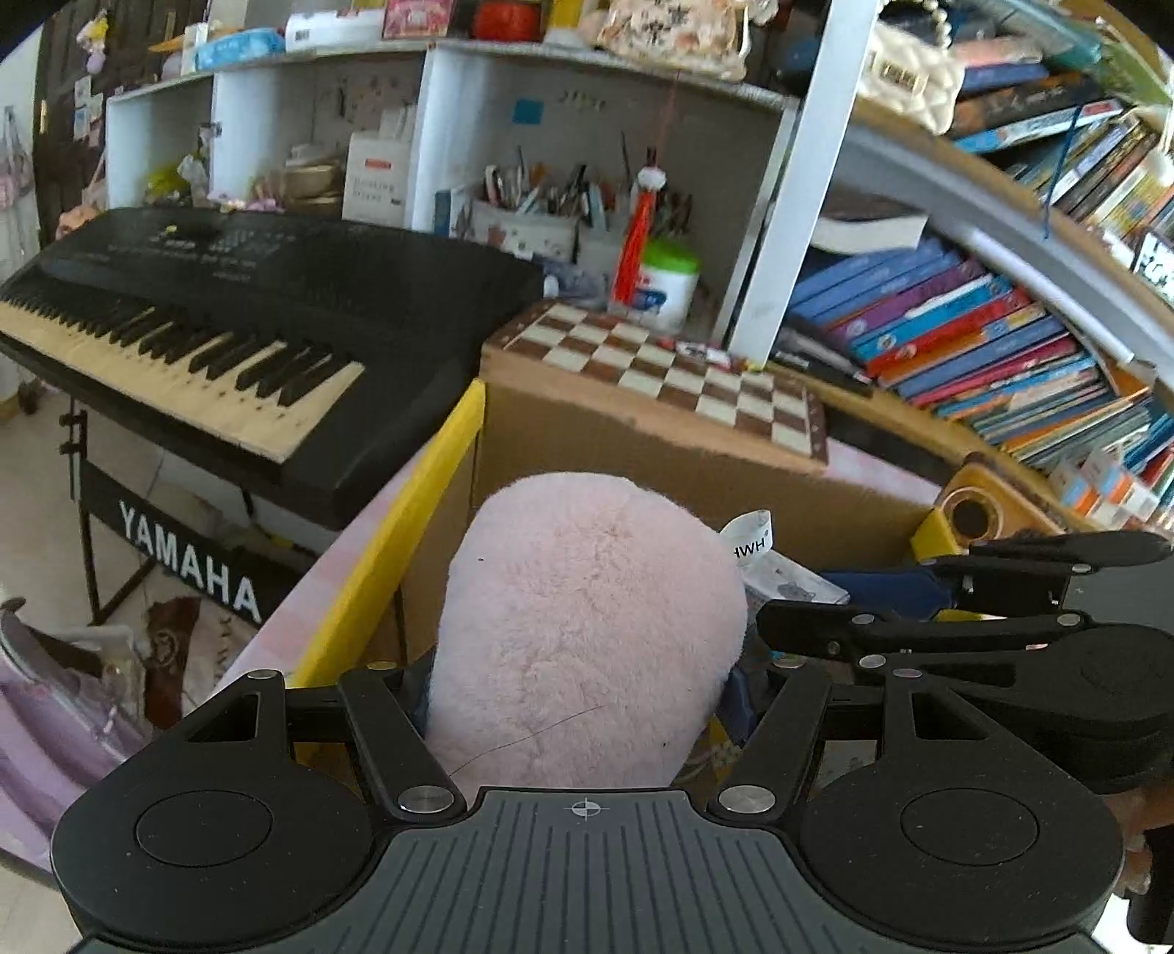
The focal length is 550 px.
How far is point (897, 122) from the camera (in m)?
0.337
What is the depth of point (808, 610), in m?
0.161
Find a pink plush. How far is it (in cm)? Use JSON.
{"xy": [587, 618], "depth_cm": 10.3}
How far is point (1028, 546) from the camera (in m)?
0.152
